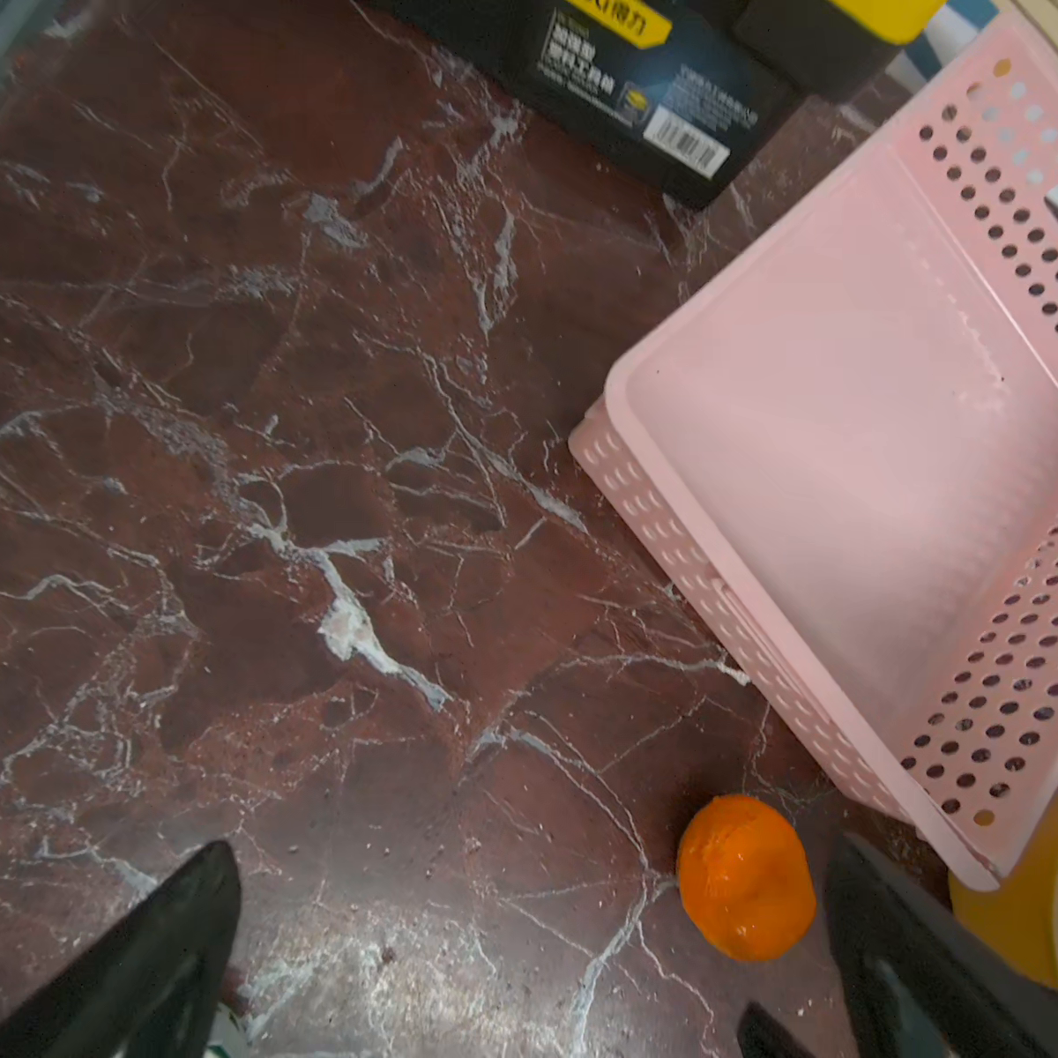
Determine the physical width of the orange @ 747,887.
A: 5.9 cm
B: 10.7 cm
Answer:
A: 5.9 cm
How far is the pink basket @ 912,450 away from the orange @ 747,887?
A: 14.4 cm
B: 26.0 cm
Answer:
B: 26.0 cm
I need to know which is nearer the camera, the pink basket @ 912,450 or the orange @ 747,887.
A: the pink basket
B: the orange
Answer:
B: the orange
